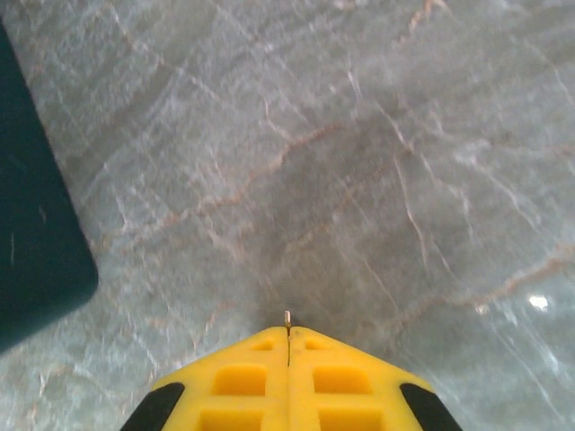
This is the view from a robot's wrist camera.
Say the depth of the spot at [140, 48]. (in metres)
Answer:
0.088 metres
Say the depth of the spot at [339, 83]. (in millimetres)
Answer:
81 millimetres
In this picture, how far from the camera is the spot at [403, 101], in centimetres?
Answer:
7.9 centimetres
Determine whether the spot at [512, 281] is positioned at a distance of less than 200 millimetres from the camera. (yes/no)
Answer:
yes
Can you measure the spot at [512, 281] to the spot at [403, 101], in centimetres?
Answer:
5.0 centimetres
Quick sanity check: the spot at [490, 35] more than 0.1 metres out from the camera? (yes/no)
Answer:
no
